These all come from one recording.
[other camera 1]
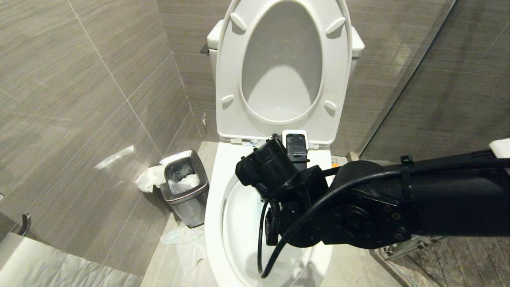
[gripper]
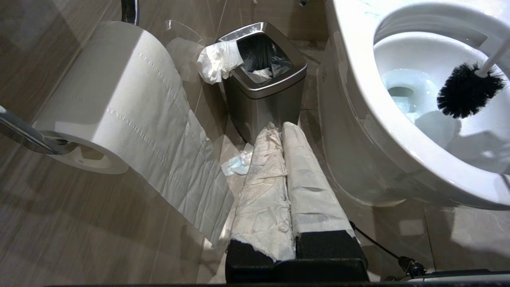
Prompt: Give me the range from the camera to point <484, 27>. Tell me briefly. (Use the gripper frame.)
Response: 52.1 cm from the camera.

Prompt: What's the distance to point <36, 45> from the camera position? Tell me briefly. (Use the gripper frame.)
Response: Depth: 21.8 cm.

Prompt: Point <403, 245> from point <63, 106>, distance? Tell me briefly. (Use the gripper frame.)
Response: Best guess: 79.1 cm.

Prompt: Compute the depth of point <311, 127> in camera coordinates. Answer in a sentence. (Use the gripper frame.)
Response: It's about 92.2 cm away.

